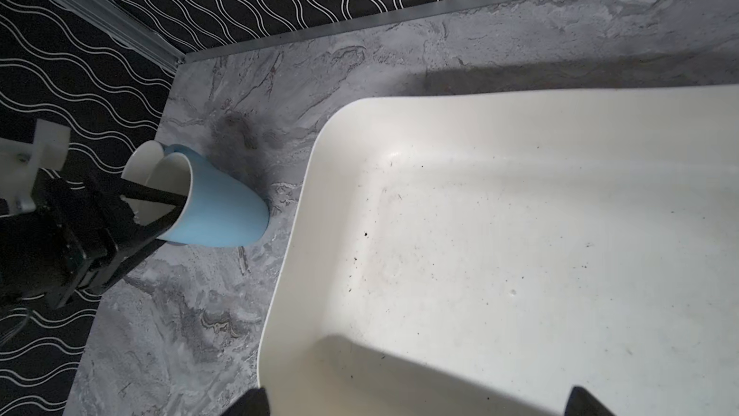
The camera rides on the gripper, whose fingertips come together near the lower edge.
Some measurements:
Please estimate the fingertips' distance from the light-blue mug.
32.5 cm
